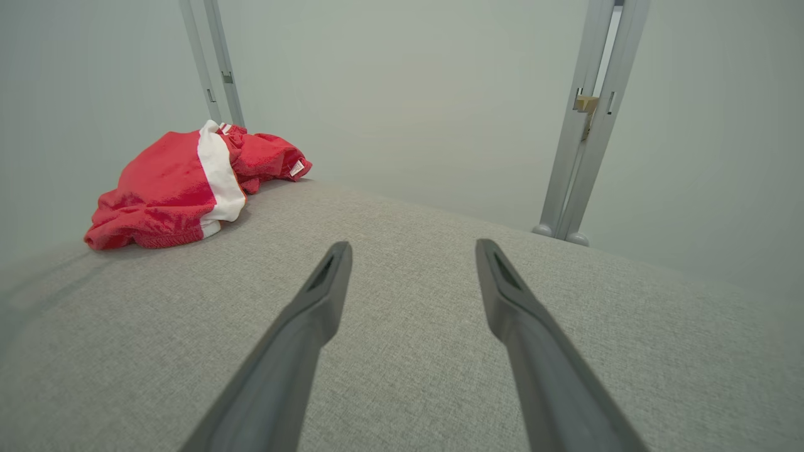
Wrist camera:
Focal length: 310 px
| distance camera to the red garment at (185, 181) | 351 mm. |
| the red garment at (185, 181) end-to-end length | 281 mm. |
